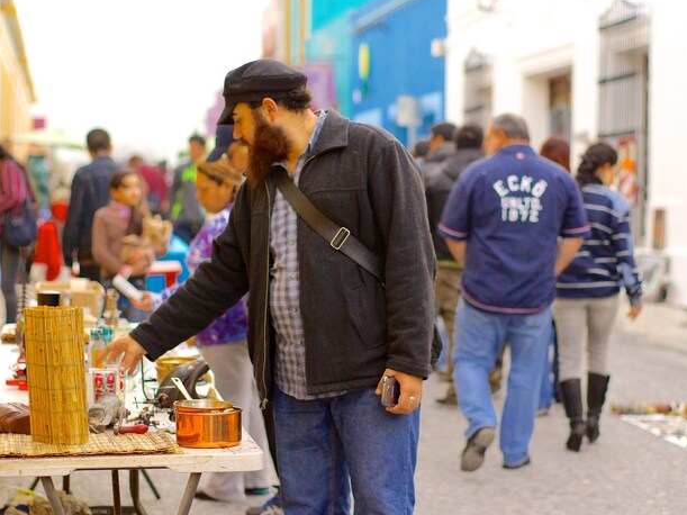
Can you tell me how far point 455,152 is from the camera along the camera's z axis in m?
9.28

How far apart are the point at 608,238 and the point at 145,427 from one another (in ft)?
14.5

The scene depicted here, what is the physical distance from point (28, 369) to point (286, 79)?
45.8 inches

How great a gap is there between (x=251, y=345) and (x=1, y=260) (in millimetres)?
7812

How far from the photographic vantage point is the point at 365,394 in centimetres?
364

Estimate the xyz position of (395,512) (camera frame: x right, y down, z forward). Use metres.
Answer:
(0.16, 0.77, 3.64)

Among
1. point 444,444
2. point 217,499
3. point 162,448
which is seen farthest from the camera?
point 444,444

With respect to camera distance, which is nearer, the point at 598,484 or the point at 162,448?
the point at 162,448

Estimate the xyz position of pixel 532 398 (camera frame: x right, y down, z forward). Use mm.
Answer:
(1059, 791, 6737)

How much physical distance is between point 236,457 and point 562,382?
4.20m

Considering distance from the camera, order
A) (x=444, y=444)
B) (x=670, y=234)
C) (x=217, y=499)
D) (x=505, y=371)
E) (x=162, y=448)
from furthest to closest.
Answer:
1. (x=670, y=234)
2. (x=505, y=371)
3. (x=444, y=444)
4. (x=217, y=499)
5. (x=162, y=448)

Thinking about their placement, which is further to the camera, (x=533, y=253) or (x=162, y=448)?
(x=533, y=253)

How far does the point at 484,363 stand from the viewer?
6807mm

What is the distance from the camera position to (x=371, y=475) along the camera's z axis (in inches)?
143

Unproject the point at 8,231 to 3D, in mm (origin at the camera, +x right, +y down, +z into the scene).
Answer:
(-3052, -241, 11039)

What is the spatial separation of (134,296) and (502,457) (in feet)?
7.78

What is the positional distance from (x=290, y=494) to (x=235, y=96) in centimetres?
124

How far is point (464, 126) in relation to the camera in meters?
9.18

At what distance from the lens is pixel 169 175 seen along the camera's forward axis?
3312cm

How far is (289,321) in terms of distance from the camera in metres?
3.71

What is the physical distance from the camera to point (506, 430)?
22.3ft

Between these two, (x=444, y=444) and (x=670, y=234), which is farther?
(x=670, y=234)

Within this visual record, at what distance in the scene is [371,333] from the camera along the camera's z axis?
3.64 metres
